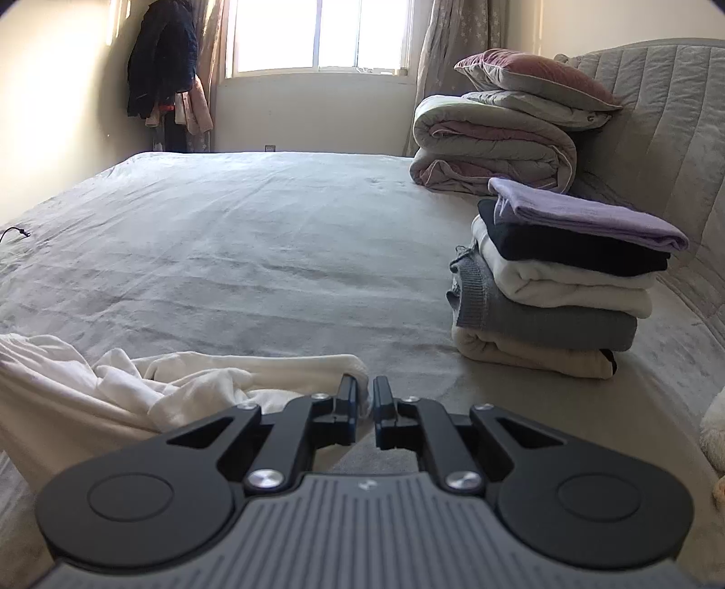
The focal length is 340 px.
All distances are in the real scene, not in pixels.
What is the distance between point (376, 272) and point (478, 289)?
0.662 ft

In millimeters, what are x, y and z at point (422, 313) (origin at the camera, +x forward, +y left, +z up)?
(396, -68, -14)

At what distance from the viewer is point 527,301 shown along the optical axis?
27.3cm

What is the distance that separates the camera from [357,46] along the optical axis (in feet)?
6.647

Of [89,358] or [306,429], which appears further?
[89,358]

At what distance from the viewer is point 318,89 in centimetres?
210.4

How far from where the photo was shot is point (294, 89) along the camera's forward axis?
2.102 metres

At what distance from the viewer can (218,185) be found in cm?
87.6

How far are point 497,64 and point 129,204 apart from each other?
1.140 meters

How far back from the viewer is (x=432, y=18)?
162.0 cm

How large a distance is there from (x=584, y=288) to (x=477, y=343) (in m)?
0.121

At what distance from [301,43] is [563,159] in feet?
7.350

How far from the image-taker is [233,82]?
81.32 inches

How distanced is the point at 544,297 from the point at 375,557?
28.0cm

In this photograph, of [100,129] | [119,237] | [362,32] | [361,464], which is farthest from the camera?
[362,32]

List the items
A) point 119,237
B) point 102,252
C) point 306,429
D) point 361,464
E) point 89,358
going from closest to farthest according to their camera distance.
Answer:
point 306,429 → point 361,464 → point 89,358 → point 102,252 → point 119,237

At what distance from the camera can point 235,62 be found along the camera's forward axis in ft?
6.746

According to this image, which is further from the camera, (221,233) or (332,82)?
(332,82)

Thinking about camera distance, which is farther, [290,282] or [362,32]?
[362,32]

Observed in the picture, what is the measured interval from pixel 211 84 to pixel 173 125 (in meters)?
0.434

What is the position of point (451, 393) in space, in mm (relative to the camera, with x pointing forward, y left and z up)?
(291, -78, -84)

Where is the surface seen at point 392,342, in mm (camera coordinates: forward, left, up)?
(351, -29, -43)

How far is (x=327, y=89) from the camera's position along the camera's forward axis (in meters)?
2.104
